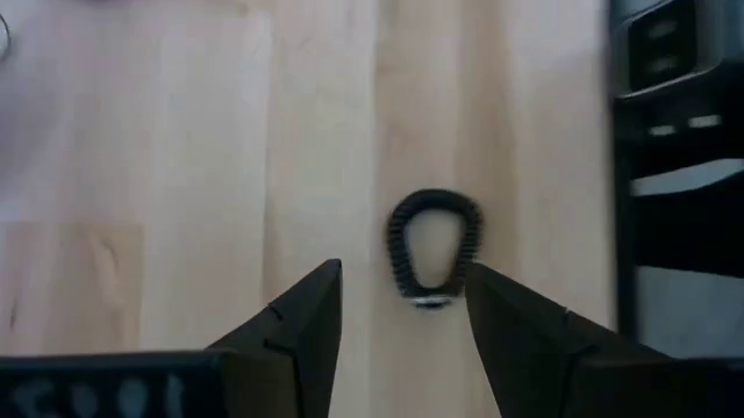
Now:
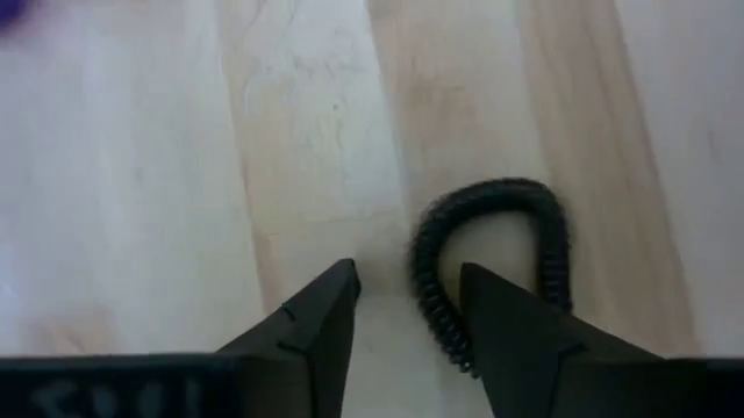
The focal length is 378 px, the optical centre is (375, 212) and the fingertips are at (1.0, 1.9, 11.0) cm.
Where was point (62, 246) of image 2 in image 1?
[114, 174]
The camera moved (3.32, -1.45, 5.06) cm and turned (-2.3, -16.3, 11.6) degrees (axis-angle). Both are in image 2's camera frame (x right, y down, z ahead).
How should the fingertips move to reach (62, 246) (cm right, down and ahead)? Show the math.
Same point in image 1: (114, 174)
Lens distortion: small
With the camera's turn undone = (114, 174) rotated by (2.3, 16.3, -11.6) degrees = (246, 201)
Disparity in x = 246 - 62 = 184 px
Pixels from centre = 246 - 375 = -129 px
Depth = (focal length × move right - pixels from centre × move ahead) / disparity = (378 × 3.32 - (-129) × 5.06) / 184 = (1254.96 - (-652.74)) / 184 = 1907.7 / 184 = 10.4 cm
Right of the camera ≈ -8.8 cm
Down from the camera ≈ 1.0 cm
From the fingertips = (right, down, depth) - fingertips = (-8.8, 1.0, 10.4) - (1.0, 1.9, 11.0) = (-9.8, -0.9, -0.6) cm
Would the fingertips close on that exact spot? no
